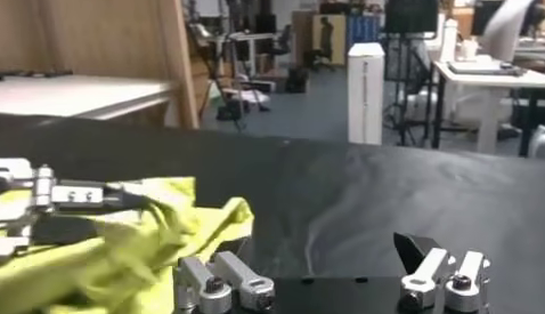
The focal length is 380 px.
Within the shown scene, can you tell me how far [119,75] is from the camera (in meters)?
1.750

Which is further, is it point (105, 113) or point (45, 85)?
point (45, 85)

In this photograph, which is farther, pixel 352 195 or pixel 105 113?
pixel 105 113

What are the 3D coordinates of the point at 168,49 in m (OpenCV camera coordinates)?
(-0.433, -0.449, 1.614)

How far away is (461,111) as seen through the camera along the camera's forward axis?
3.276 meters

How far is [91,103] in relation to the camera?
110.7 centimetres

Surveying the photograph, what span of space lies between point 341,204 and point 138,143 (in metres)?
0.415

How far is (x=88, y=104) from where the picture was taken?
1.089m

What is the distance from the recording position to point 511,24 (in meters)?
2.017

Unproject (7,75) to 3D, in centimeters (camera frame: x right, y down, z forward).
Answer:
(-106.3, -32.6, 160.5)

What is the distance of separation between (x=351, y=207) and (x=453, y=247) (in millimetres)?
122

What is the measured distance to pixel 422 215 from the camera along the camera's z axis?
0.404m

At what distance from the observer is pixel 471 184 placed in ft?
1.542

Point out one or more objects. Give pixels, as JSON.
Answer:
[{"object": "shirt", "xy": [78, 257]}]

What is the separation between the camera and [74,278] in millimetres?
270

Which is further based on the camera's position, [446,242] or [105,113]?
[105,113]

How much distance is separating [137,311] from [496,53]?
2.527 m

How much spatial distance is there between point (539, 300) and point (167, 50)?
1634 mm
